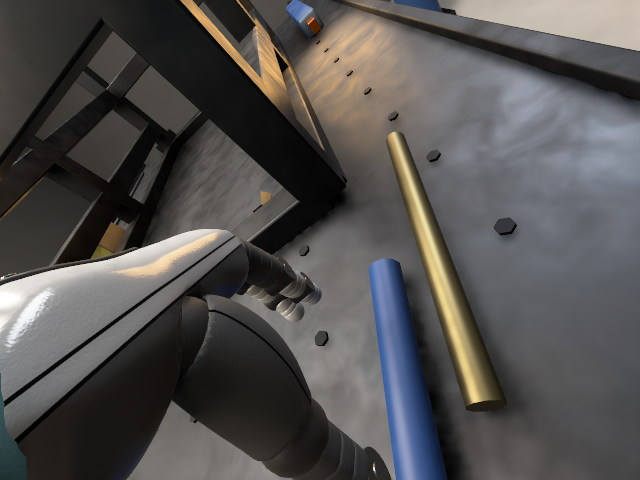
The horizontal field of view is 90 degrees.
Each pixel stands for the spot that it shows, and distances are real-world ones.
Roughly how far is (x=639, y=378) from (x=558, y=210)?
119mm

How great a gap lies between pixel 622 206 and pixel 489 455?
18.2cm

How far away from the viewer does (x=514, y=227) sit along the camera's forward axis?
0.248 meters

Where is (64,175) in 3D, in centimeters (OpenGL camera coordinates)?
(-73.7, 18.6, -91.5)

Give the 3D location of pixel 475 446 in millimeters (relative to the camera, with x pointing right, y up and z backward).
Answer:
(94, -124, -191)

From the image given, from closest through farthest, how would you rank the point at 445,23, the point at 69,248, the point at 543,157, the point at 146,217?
the point at 543,157
the point at 445,23
the point at 69,248
the point at 146,217

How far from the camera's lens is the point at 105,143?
150.60 inches

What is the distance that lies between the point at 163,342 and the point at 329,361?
24.7 centimetres

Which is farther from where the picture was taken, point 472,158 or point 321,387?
point 472,158

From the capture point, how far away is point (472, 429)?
0.196 metres

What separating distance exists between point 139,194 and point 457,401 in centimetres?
165.2

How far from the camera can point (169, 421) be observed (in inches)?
15.59

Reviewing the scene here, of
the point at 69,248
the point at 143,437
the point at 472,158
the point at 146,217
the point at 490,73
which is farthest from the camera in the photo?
the point at 146,217

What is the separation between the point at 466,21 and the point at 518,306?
406 mm

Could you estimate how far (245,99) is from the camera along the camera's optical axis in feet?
1.047

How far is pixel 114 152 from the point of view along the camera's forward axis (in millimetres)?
3909

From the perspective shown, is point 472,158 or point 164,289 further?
point 472,158

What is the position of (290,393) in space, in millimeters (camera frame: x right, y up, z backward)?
(-8, -42, -87)

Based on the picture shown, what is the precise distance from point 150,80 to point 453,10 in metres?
3.076

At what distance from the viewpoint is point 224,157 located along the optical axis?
2.985 feet

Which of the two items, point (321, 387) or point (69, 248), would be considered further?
point (69, 248)

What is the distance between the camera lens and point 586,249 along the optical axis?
0.210 m

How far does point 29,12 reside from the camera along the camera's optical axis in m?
0.252
